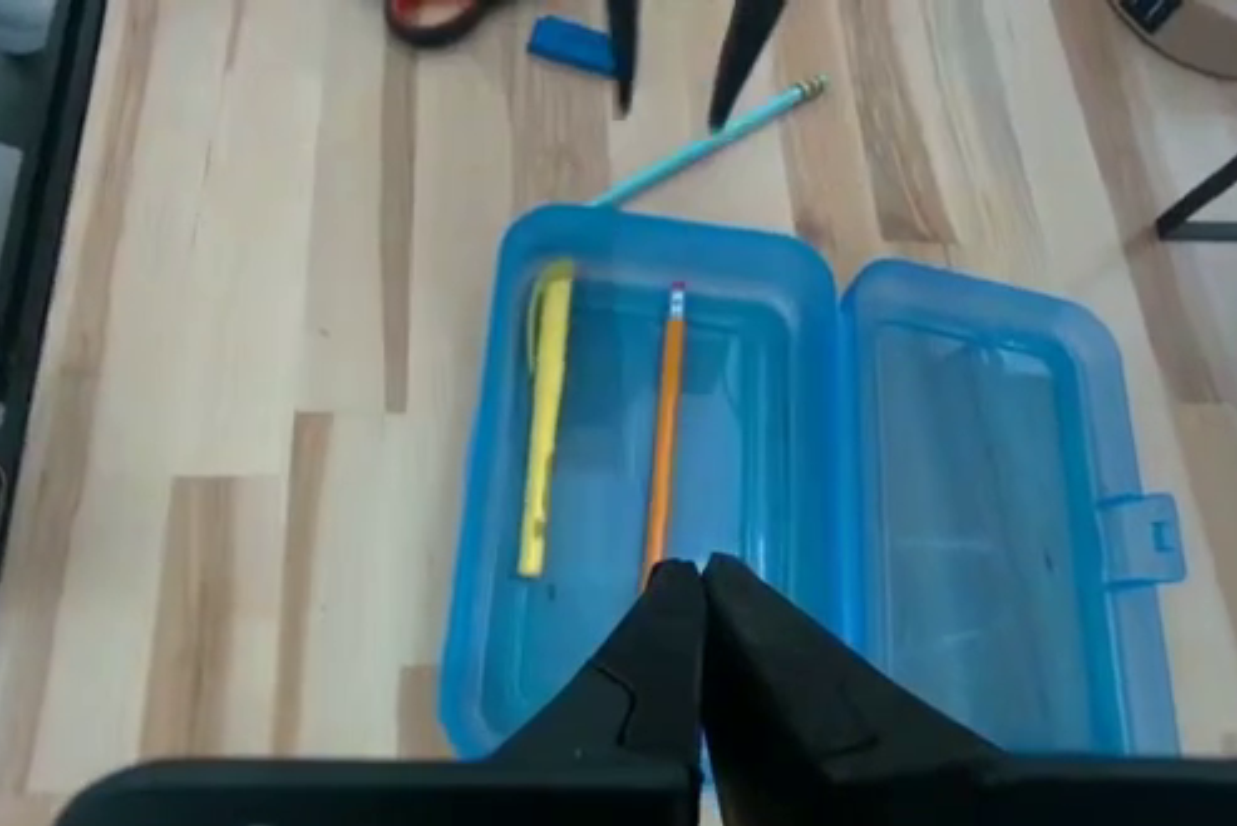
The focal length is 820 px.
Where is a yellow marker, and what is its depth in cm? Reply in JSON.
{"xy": [553, 287], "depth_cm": 34.6}
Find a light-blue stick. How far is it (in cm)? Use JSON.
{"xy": [804, 89], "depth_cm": 41.8}
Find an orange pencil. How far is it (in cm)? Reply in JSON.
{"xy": [676, 297], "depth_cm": 35.9}
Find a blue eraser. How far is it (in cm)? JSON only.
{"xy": [565, 41], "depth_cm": 40.4}
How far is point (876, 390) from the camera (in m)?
0.361
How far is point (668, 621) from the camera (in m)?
0.083
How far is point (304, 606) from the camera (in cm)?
30.3
